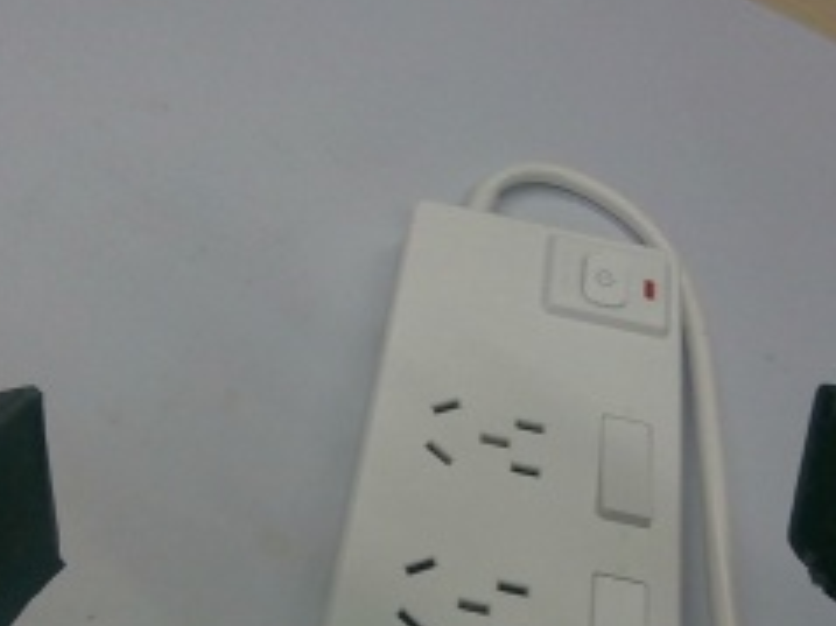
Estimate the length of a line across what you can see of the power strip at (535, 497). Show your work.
Real size ≈ 8.6 cm
Edge pixels: (355, 492), (676, 501)
Size in the image = sqrt((676 - 355)^2 + (501 - 492)^2) = 321 px
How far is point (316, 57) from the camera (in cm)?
30.2
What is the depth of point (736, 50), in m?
0.326
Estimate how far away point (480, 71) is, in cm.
30.6
